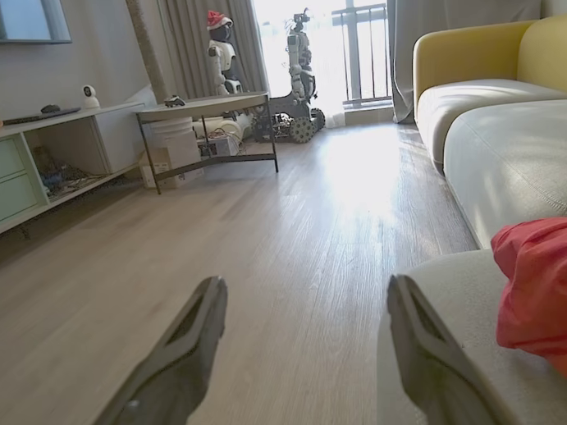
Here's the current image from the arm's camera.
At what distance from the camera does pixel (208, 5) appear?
approximately 3.66 metres
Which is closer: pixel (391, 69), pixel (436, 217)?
pixel (436, 217)
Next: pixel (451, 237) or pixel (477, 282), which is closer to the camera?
pixel (477, 282)
